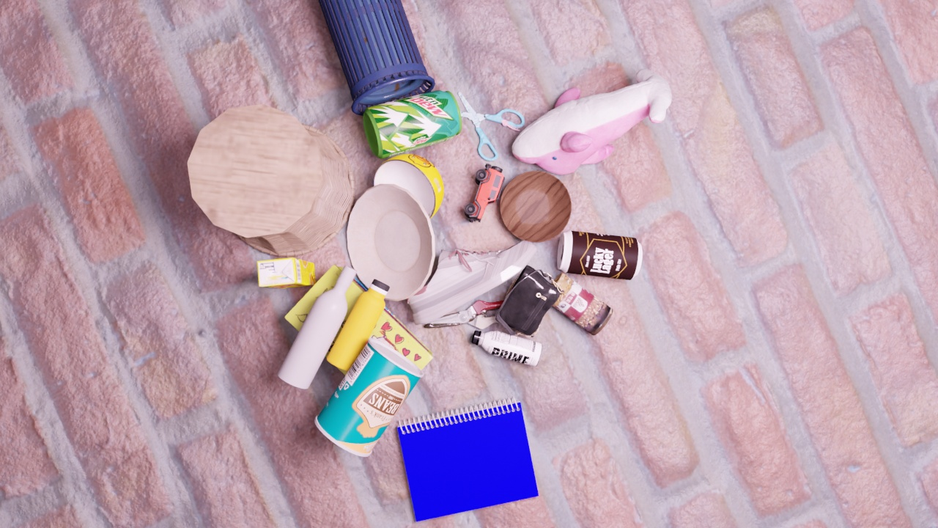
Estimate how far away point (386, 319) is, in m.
1.06
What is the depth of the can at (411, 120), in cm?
108.9
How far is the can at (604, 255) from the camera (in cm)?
111.3
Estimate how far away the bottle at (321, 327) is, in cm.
103.5
